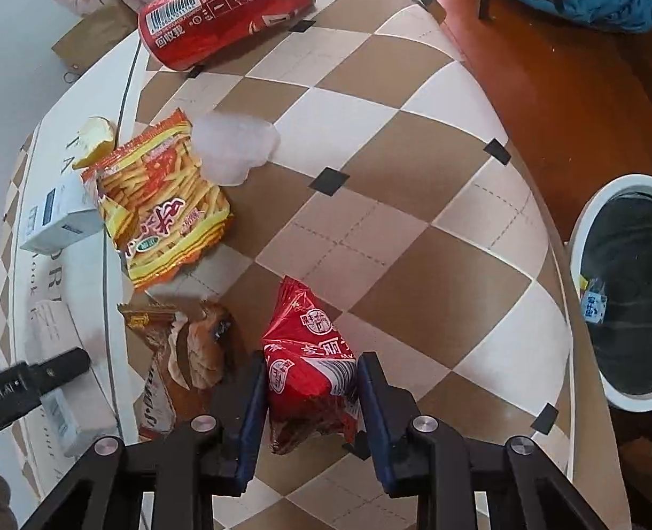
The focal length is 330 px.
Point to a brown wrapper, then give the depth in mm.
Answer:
(177, 358), 133 mm

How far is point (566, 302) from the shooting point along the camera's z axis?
13.6 centimetres

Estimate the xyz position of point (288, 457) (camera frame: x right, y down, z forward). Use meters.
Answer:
(-0.017, 0.090, 0.135)

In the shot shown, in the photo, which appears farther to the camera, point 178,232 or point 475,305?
point 178,232

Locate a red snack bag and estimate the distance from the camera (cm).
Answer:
(308,342), 11.1 cm

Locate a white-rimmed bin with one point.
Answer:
[637,182]

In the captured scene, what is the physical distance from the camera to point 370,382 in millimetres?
95

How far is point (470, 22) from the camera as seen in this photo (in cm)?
59.0

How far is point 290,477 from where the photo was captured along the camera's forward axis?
0.436ft

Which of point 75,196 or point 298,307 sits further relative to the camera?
point 75,196

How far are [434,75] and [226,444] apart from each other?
17.5 cm

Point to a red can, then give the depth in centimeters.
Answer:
(225, 5), 13.9 centimeters

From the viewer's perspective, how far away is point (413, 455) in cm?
6.8

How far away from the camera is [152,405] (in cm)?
14.2

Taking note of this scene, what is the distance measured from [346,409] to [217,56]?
23.2cm

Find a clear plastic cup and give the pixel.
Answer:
(236, 149)

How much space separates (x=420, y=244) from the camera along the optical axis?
0.132m

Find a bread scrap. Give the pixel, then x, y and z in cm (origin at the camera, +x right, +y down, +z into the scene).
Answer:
[97,136], at (-18.7, -10.9, 20.9)

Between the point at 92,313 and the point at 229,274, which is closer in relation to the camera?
the point at 229,274

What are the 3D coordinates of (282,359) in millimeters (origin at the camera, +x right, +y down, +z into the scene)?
(-14, 31, 104)

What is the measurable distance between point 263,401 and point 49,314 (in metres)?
0.227

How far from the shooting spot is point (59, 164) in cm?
25.1

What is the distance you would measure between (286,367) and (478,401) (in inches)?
3.10
